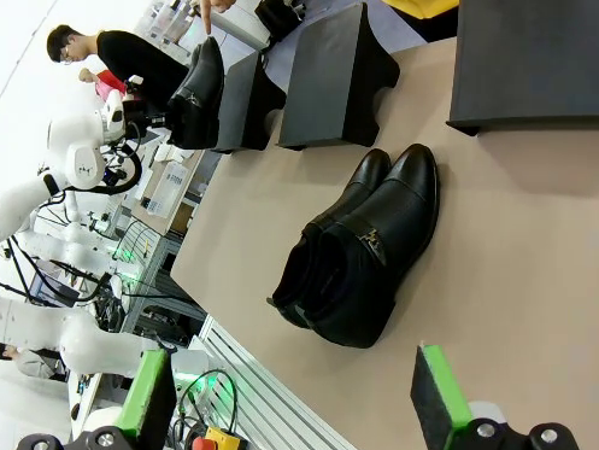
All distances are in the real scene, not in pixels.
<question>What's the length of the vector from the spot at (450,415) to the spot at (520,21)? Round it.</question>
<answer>roughly 0.45 meters</answer>
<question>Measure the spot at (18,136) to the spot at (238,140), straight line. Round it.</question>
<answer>roughly 4.36 meters</answer>
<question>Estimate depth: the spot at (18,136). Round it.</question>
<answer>roughly 4.11 meters</answer>
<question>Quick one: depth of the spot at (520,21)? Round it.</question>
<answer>roughly 0.40 meters</answer>
